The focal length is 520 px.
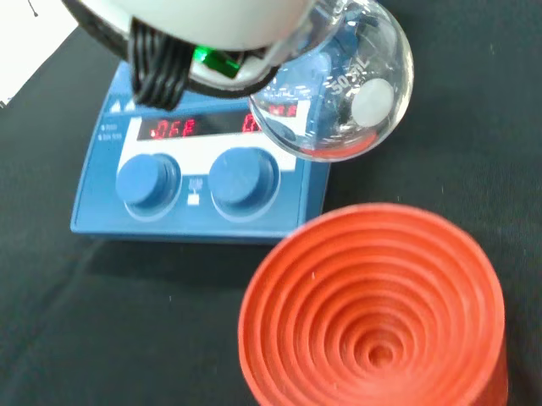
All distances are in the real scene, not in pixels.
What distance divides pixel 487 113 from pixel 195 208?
17.6 cm

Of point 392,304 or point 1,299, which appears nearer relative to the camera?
point 392,304

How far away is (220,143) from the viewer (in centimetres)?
29.0

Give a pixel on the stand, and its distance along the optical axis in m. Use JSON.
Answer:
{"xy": [373, 313], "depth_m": 0.205}

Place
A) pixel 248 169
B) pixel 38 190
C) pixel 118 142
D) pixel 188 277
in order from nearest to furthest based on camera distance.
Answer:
1. pixel 248 169
2. pixel 188 277
3. pixel 118 142
4. pixel 38 190

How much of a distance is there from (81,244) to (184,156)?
106mm

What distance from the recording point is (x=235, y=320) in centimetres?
26.5

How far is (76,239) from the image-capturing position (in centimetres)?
35.2

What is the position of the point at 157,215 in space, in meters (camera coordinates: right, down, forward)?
(-0.065, 0.006, 0.289)

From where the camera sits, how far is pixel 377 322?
0.673 feet

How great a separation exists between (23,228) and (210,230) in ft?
0.613

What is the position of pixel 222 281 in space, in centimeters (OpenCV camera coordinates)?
(-2.8, 4.3, 28.4)

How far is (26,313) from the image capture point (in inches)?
12.66

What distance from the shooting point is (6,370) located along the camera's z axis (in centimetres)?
29.6

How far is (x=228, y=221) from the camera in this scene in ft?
0.880

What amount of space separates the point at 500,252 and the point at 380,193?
0.234 feet

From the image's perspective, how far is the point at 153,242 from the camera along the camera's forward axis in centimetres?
32.3

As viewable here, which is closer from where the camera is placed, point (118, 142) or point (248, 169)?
point (248, 169)
